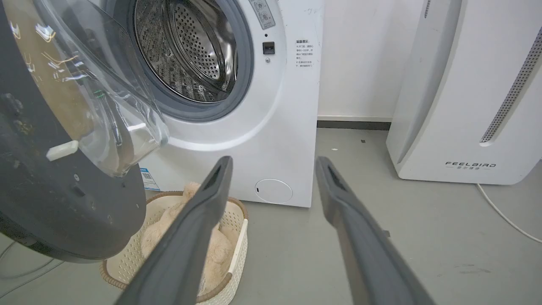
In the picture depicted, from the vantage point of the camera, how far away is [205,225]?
75 mm

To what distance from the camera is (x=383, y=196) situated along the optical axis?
0.681 meters

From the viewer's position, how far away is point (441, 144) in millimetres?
592

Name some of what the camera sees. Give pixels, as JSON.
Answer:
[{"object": "door", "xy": [113, 206]}]

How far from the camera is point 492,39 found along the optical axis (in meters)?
0.414

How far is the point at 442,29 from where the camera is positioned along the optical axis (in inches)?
18.31

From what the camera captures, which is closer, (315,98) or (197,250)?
(197,250)

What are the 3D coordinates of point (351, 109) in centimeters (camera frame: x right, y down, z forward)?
(37.0, -18.2, 94.5)

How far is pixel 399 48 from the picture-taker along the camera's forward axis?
765mm

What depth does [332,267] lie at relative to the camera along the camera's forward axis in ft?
1.704

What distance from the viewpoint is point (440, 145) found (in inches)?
23.44

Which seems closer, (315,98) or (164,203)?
(315,98)

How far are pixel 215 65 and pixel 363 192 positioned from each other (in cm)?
72.6

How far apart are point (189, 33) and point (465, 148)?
3.206 ft

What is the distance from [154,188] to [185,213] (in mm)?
764

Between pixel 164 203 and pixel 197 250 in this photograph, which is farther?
pixel 164 203

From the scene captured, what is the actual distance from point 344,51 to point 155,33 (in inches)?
26.26

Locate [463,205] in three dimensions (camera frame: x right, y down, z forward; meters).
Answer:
(0.599, 0.173, 0.619)
